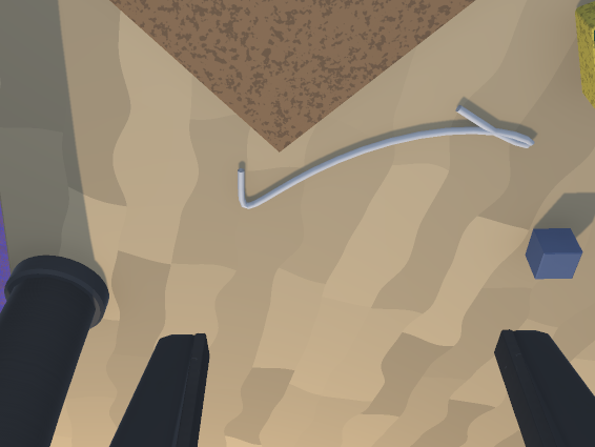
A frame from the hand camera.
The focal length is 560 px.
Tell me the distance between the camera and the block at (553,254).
44.9 cm.

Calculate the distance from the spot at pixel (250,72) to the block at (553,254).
28.5 cm.

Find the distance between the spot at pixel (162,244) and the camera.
49.2 cm.

